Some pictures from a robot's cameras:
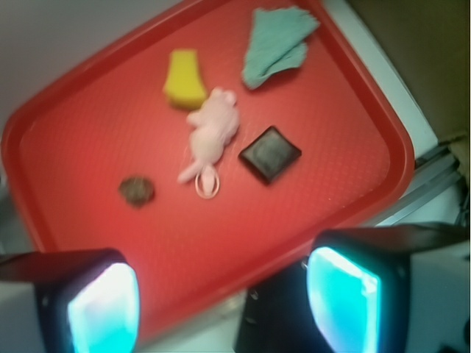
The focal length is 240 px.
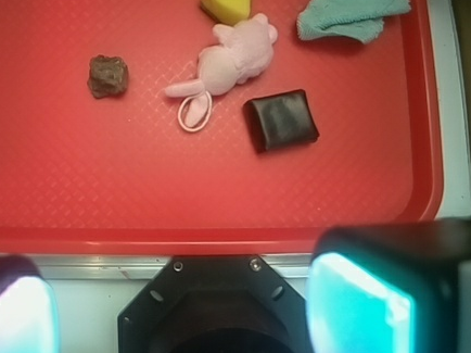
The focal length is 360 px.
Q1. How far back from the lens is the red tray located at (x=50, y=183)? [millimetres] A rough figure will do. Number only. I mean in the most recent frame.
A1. 274

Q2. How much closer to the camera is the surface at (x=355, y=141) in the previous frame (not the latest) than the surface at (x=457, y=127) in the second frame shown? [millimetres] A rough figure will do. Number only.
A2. 87

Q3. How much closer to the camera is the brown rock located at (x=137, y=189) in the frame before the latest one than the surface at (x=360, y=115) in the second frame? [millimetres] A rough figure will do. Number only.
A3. 72

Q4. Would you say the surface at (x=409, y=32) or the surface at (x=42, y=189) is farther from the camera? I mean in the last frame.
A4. surface at (x=409, y=32)

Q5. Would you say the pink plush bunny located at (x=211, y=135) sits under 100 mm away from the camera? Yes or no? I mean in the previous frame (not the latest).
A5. No

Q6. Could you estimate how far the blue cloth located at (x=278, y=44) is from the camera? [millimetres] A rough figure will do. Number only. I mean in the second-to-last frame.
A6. 250

